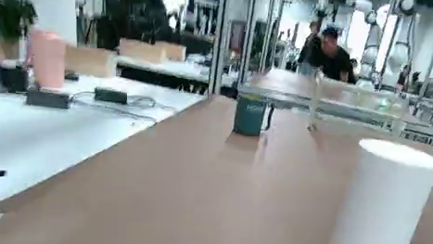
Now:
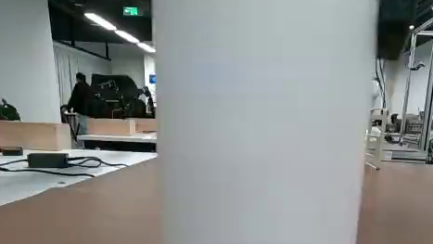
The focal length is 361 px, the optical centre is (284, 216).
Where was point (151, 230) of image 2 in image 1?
[226, 188]
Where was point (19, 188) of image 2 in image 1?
[104, 128]
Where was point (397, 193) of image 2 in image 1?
hidden
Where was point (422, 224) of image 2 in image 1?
hidden
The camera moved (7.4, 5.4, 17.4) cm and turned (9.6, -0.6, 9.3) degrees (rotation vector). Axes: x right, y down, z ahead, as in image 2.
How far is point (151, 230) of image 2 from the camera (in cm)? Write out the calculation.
Same point in image 1: (226, 188)
Lens distortion: small
With the camera's turn undone = (226, 188) rotated by (-9.6, 0.6, -9.3) degrees = (231, 258)
Parallax in x = 231 - 151 = 80 px
Pixels from centre = 231 - 284 = -53 px
Depth = (focal length * move right - pixels from centre * move ahead) / parallax = (361 * 7.4 - (-53) * 17.4) / 80 = (2671.4 - (-922.2)) / 80 = 3593.6 / 80 = 44.9 cm
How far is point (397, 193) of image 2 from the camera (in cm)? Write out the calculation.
Same point in image 1: hidden, so can't triangulate
Estimated depth ~ 75.2 cm
